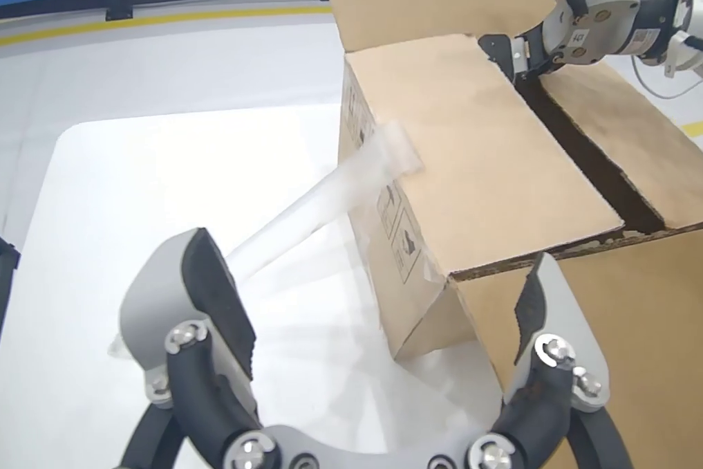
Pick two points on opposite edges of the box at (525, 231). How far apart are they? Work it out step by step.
True size ≈ 34.7 cm
Edges: (397, 358), (652, 106)
Apparent size = √((652 - 397)² + (358 - 106)²) = 359 px
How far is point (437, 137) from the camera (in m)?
0.236
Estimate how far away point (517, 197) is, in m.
0.214
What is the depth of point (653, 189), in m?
0.251
